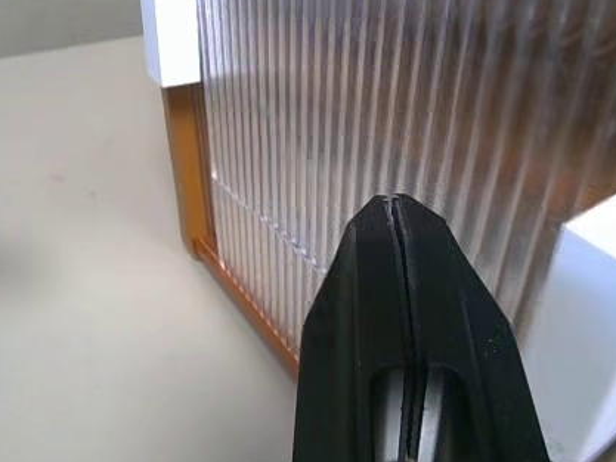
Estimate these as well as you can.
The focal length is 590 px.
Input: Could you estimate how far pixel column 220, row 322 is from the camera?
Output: approximately 33.4 centimetres
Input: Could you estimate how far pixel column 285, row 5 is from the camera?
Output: approximately 19.7 centimetres
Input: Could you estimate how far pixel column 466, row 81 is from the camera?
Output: approximately 14.4 centimetres
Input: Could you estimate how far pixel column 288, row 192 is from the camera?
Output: approximately 23.9 centimetres
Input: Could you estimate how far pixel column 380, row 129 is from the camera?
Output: approximately 17.7 centimetres
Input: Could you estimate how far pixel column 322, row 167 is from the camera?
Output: approximately 21.0 centimetres
